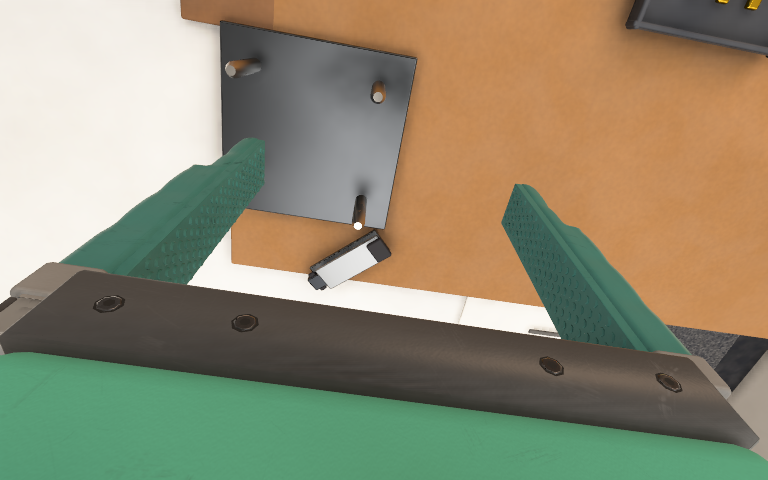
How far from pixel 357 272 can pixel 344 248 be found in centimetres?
3.0

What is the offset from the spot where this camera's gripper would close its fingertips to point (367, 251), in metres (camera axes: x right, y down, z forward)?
(-0.020, 0.042, 0.214)

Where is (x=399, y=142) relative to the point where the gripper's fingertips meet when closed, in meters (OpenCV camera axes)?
(0.012, -0.064, 0.169)

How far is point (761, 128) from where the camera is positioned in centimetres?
37.8

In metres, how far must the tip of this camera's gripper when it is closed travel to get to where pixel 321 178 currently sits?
0.199

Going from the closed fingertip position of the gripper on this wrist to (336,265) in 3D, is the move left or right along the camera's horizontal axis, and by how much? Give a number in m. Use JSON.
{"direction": "left", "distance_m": 0.054}

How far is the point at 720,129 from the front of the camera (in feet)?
1.242

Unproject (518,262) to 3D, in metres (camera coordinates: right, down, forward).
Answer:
(0.153, 0.026, 0.447)

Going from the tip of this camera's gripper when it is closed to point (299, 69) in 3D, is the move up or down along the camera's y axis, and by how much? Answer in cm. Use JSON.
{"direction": "up", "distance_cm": 12.0}

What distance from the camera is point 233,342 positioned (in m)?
0.067

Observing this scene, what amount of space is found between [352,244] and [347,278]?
3.9 centimetres

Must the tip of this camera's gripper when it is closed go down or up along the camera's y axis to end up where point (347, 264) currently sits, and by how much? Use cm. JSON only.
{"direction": "down", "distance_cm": 5.6}

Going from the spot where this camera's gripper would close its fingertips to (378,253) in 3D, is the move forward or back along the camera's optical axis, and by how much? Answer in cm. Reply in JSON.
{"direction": "forward", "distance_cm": 20.8}

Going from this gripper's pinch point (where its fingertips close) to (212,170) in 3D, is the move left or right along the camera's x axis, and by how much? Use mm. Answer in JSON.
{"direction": "left", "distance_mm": 69}

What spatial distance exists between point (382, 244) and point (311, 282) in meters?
0.096

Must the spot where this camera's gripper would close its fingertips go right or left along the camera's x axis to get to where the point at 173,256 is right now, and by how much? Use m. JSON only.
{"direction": "left", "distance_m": 0.065}

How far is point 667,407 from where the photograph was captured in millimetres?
71

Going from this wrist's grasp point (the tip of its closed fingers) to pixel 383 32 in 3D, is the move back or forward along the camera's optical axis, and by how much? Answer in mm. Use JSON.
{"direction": "forward", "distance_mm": 133}

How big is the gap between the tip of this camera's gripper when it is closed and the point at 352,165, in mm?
187

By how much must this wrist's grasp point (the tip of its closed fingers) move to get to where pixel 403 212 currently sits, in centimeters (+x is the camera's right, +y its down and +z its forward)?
(1.8, 0.0, 21.1)
